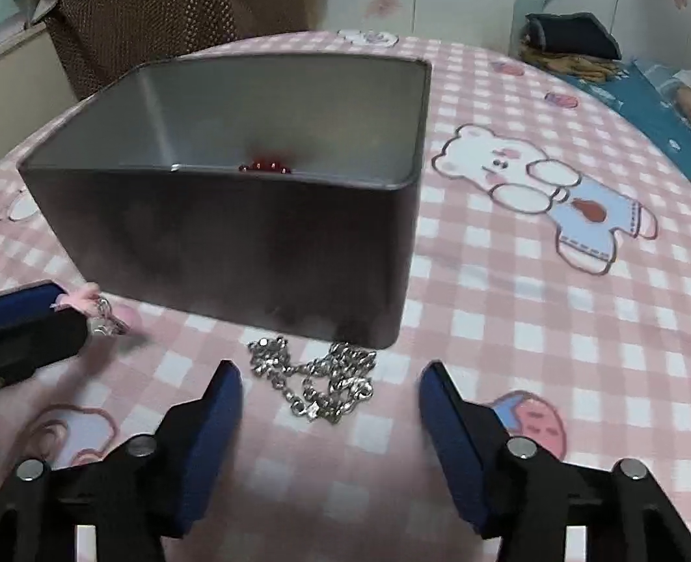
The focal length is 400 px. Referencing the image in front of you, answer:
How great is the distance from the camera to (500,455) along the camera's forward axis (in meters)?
0.075

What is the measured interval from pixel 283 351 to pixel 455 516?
8.0 cm

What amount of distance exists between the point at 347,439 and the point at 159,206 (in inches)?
3.54

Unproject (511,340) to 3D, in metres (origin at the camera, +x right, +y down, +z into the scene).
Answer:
(0.061, 0.022, 0.139)

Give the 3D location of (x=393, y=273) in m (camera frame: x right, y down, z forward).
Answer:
(0.013, -0.002, 0.109)

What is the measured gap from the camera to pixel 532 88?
28.7 centimetres

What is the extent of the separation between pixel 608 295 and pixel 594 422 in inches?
2.43

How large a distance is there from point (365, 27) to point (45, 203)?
1.487 metres

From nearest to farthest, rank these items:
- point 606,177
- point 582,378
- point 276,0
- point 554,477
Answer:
point 554,477 → point 582,378 → point 606,177 → point 276,0

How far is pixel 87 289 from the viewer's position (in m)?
0.123

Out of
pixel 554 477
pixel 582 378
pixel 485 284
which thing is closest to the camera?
pixel 554 477

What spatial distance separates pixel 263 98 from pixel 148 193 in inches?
3.67

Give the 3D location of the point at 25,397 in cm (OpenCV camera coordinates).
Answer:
(-13.0, 4.9, 12.1)

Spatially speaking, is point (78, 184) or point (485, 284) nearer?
point (78, 184)

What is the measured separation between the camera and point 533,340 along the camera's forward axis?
13.8cm

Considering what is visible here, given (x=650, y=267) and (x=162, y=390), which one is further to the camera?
(x=650, y=267)

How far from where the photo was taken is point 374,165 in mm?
187

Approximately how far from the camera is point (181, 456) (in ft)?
0.246

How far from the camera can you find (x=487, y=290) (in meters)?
0.154

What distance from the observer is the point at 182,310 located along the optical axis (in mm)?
150

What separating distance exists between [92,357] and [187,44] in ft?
2.425

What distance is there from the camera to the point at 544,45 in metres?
0.985

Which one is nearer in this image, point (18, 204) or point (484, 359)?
point (484, 359)
